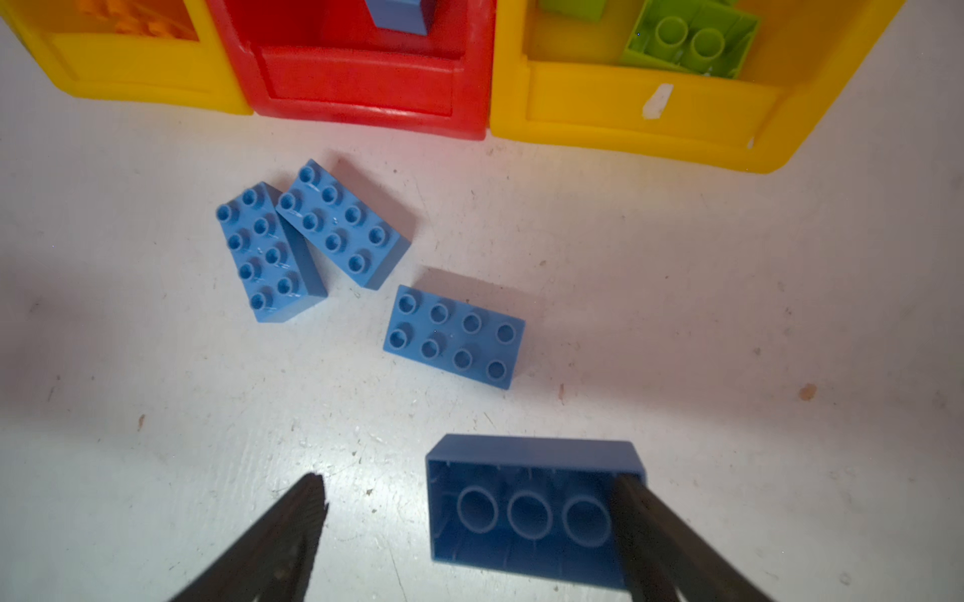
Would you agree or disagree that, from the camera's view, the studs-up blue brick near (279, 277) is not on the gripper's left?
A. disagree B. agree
A.
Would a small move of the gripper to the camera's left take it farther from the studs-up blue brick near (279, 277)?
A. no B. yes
A.
